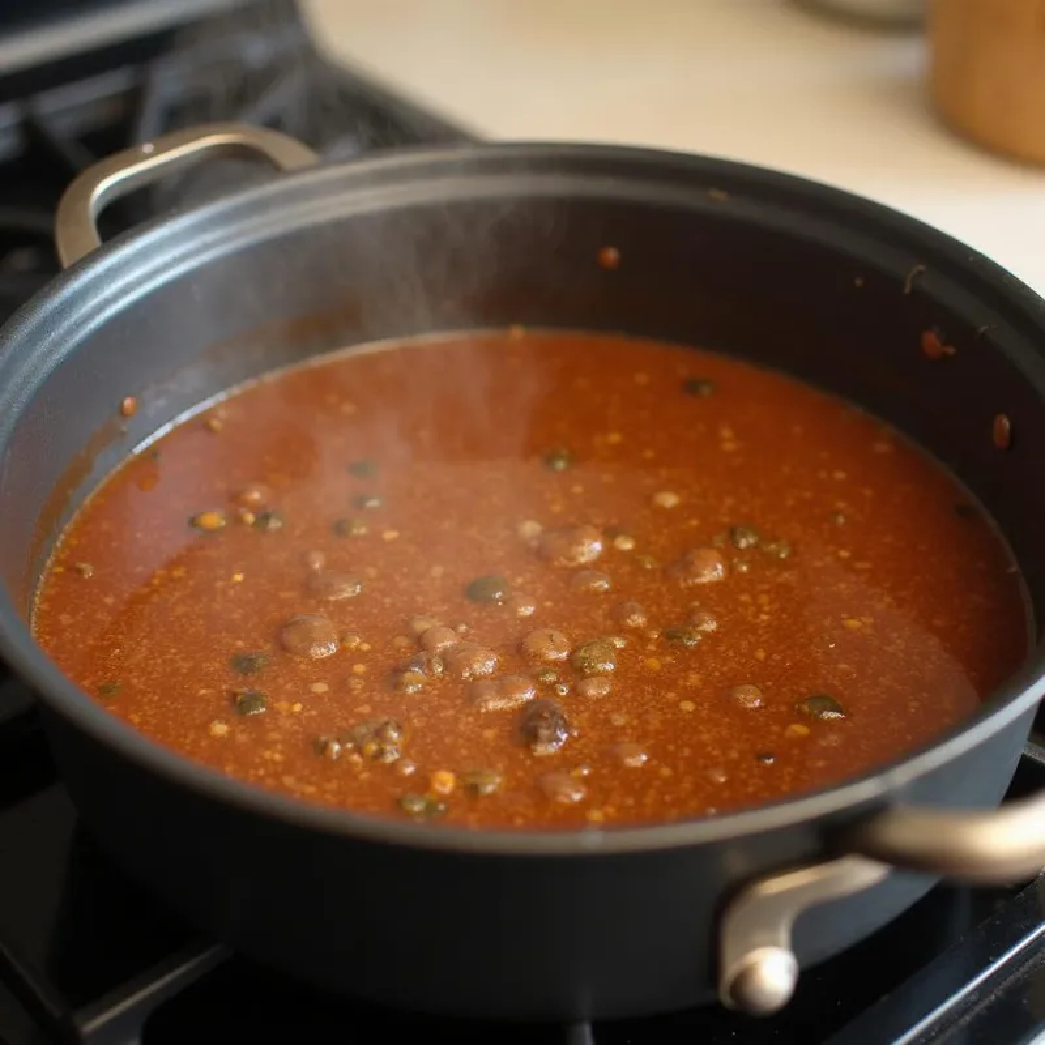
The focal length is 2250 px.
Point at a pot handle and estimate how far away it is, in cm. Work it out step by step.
Position in the image: (157, 167)
Endpoints: (55, 217), (277, 131)
Size in pixels = √((277 − 55)² + (217 − 131)²) = 238 px
Real size ≈ 8.0 cm
Depth = focal length × real size ÷ size in pixels = 2250 × 8.0 ÷ 238 = 75.6 cm
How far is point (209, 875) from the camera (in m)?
0.587
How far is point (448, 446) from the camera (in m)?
0.801
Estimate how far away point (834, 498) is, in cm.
77.7
